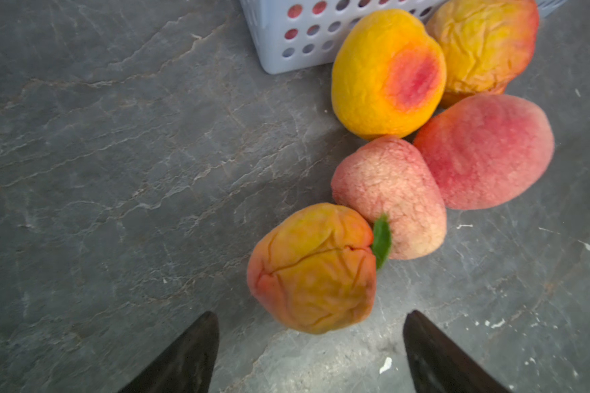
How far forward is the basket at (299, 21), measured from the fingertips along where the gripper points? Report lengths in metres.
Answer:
0.10 metres along the approach axis.
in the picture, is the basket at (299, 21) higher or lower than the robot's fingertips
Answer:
The basket at (299, 21) is higher in the picture.
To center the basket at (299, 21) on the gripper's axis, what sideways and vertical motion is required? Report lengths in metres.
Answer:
You'd move 0.01 metres to the left and 0.11 metres up.
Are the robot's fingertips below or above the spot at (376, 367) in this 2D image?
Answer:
In the 2D image, the robot's fingertips are above the spot at (376, 367).
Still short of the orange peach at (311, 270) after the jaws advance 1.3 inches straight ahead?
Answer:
Nope
